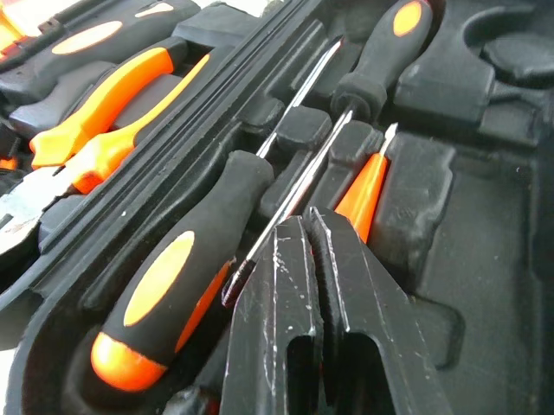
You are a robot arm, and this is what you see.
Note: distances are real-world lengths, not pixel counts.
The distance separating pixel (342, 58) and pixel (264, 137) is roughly 0.060m.
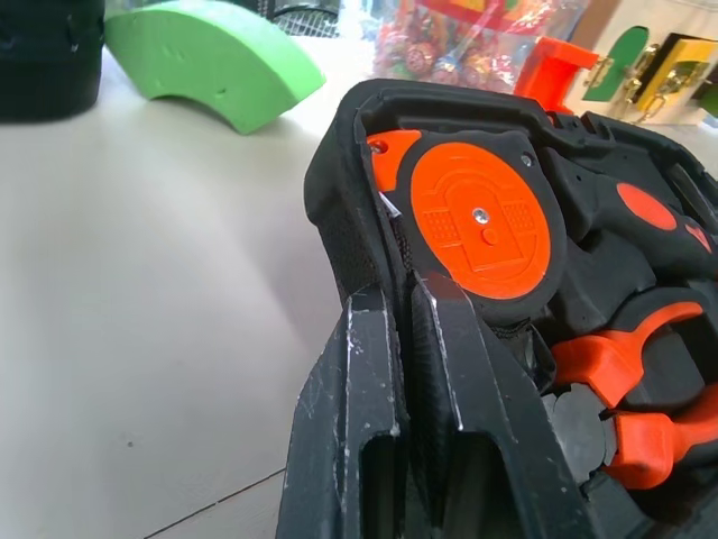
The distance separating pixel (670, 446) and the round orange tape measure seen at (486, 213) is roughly 0.079m.
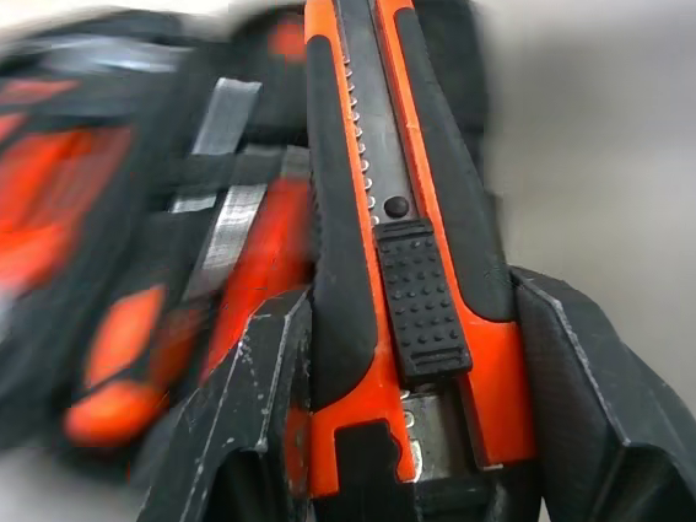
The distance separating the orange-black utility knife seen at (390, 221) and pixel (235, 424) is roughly 0.057m.
